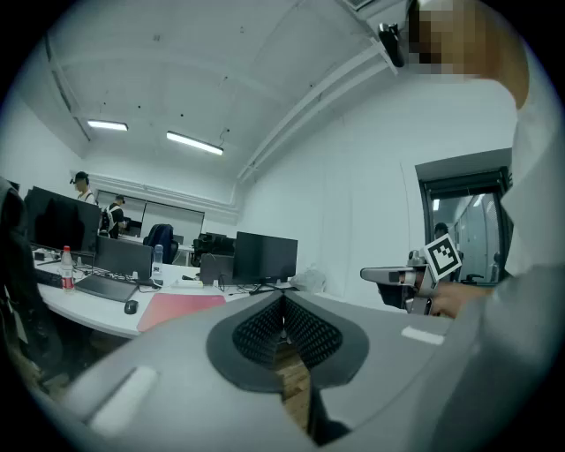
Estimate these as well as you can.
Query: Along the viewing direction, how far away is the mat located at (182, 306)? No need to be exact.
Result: From where the picture was taken, the mat located at (182, 306) is about 54 cm away.
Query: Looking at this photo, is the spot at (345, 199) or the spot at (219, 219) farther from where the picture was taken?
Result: Of the spot at (345, 199) and the spot at (219, 219), the one sitting further away is the spot at (219, 219).
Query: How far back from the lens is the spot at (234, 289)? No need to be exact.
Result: Along the camera's viewing axis, the spot at (234, 289) is 97 cm out.
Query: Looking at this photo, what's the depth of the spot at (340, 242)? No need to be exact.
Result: From the viewpoint of this photo, the spot at (340, 242) is 117 cm away.
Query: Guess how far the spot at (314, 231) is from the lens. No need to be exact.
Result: The photo places the spot at (314, 231) at a depth of 146 cm.
